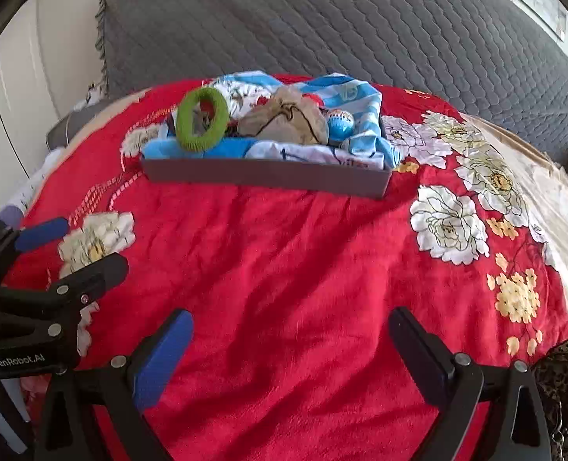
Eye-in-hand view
does the point at (x=151, y=90) sit further than 900 millimetres away from the lens
Write 1 for yes and 0 for no.

0

does the blue-and-white striped cloth seen at (x=357, y=97) sit further than 200 millimetres away from the lens
Write 1 for yes and 0 for no.

1

does the beige drawstring pouch seen at (x=291, y=122) sit further than 100 millimetres away from the lens
Write 1 for yes and 0 for no.

1

does the blue ball seen at (x=339, y=122) sit further than 200 millimetres away from the lens
Write 1 for yes and 0 for no.

1

does the shallow grey tray seen at (x=263, y=177) sit further than 100 millimetres away from the lens
Write 1 for yes and 0 for no.

1

does the point at (x=154, y=213) sit further than 300 millimetres away from the lens
Write 1 for yes and 0 for no.

0

How far from the camera would you say the point at (x=284, y=219) is? A rough figure will do.

223 millimetres

how much farther is the point at (x=259, y=39) compared to the point at (x=124, y=180)
A rough figure will do.

220 millimetres

